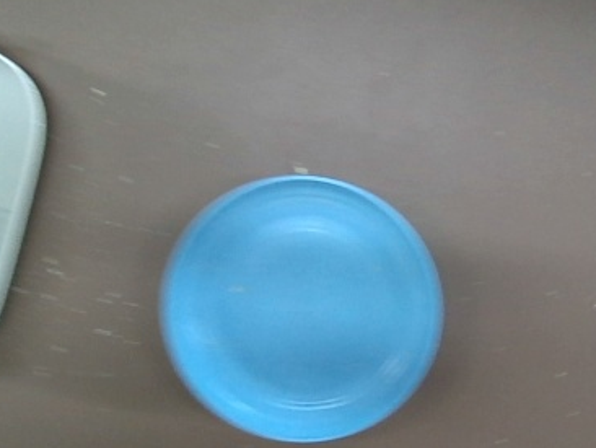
Does a 10 cm opening suffice to grasp the blue plate across its width?
Answer: Nope
How far is the blue plate from where the picture was taken, in cm?
Answer: Approximately 47.5 cm
